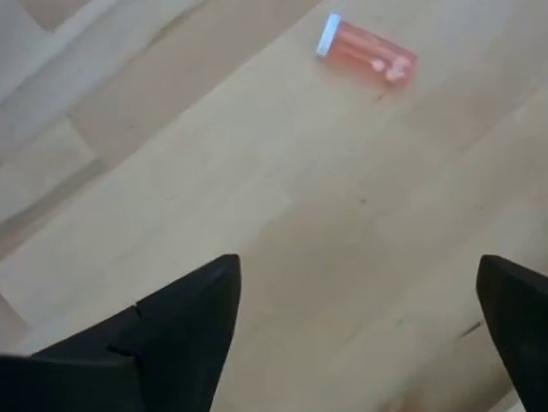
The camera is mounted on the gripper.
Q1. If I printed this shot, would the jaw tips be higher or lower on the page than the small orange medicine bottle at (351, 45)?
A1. lower

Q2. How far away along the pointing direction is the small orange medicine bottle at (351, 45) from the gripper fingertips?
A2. about 0.204 meters

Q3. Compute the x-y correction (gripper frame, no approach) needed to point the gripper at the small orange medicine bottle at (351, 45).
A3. right 0.010 meters; up 0.063 meters

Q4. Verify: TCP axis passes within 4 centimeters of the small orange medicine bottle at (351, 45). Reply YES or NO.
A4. NO

